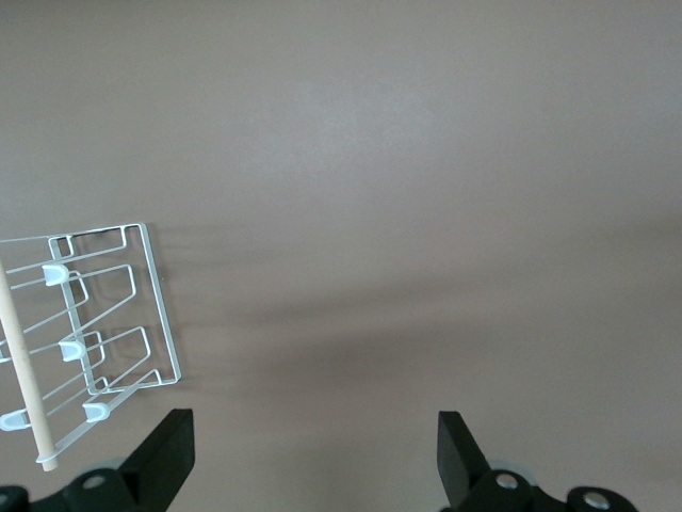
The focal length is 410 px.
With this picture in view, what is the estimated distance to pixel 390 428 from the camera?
587 millimetres

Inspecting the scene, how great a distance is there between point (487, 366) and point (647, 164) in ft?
1.072

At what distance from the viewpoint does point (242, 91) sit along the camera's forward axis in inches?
20.47

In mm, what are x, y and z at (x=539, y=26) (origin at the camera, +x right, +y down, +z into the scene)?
(235, -282, 492)

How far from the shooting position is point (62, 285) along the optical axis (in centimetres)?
56.5

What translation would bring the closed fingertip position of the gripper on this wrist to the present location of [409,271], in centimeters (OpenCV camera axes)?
(9.7, -4.8, 38.5)

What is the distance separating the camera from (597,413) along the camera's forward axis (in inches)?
22.45

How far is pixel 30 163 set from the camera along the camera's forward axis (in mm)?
547

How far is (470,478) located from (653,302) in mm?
569

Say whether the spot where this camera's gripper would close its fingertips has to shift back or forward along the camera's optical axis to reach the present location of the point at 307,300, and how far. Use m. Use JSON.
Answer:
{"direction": "forward", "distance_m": 0.397}

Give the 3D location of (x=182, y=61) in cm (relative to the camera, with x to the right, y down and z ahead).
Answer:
(-20.4, -25.1, 51.7)

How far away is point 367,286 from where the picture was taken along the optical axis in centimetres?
55.5

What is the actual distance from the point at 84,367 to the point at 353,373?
38.1 centimetres

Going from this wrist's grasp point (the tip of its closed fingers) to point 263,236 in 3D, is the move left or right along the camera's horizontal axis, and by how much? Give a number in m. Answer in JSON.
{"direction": "left", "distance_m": 0.097}

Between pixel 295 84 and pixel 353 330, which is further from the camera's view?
pixel 353 330

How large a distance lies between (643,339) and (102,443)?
784mm

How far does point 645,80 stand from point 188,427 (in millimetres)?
614

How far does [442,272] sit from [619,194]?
0.796 ft

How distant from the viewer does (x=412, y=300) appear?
0.555 m

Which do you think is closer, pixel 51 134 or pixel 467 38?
pixel 467 38

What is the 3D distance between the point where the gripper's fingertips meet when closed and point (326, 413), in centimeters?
45.2

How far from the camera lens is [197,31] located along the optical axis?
20.10 inches

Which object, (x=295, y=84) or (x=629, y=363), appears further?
(x=629, y=363)

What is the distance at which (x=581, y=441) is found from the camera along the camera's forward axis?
578mm

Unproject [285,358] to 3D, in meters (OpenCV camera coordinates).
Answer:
(-0.083, 0.137, 0.577)
